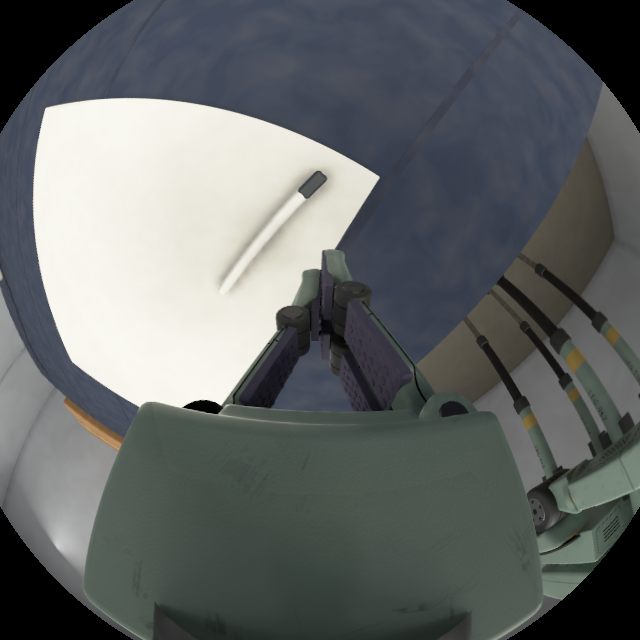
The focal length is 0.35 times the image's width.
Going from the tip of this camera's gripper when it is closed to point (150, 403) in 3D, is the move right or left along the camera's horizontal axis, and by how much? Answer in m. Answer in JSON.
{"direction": "left", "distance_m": 0.039}

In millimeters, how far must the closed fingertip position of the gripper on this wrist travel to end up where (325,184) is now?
95

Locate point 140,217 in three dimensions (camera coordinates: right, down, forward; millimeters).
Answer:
(-185, -105, 160)

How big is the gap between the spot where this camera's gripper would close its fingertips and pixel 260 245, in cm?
8.0

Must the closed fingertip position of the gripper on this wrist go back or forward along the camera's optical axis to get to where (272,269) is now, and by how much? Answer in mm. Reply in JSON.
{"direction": "forward", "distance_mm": 70}

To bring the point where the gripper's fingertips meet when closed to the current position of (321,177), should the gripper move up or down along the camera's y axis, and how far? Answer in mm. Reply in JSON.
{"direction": "up", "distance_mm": 87}

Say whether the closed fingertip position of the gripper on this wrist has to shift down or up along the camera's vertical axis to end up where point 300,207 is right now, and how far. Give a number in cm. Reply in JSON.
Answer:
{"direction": "up", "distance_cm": 7.6}

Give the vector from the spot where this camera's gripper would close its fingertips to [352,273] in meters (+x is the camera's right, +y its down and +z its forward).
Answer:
(0.029, -0.028, 0.074)

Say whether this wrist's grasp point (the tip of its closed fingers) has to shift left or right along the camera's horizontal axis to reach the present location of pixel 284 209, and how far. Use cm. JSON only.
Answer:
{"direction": "left", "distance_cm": 2.8}

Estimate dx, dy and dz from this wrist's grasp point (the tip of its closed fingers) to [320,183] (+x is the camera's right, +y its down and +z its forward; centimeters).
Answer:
(-0.1, -8.4, 1.2)

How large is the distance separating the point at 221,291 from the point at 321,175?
0.136m

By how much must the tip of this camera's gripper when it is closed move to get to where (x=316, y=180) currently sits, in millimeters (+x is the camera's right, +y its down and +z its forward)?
(-4, -85, 10)

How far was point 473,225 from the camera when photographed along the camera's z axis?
6.53 inches

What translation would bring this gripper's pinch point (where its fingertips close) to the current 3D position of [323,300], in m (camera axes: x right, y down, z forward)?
(0.000, 0.007, -0.031)

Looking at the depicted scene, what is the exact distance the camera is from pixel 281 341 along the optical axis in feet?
0.266

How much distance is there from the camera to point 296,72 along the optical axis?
0.095m

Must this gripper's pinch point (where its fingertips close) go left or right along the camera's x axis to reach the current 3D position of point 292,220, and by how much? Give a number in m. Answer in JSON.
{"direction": "left", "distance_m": 0.024}

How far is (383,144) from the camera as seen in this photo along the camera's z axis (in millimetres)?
133
